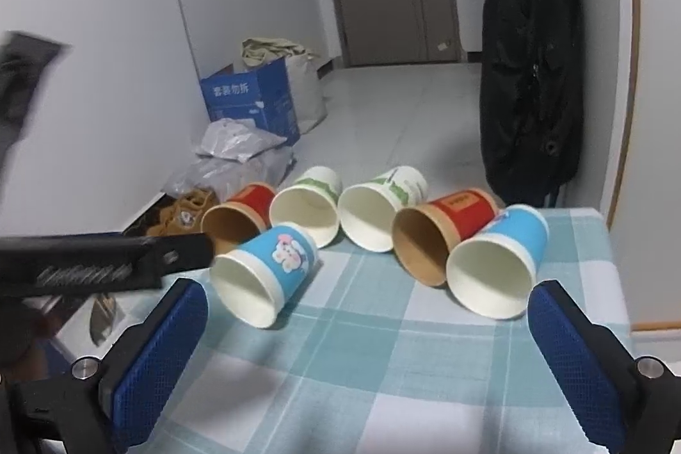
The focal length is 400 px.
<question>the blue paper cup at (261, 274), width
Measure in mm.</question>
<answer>59 mm.</answer>
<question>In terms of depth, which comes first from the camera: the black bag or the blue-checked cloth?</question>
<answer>The blue-checked cloth.</answer>
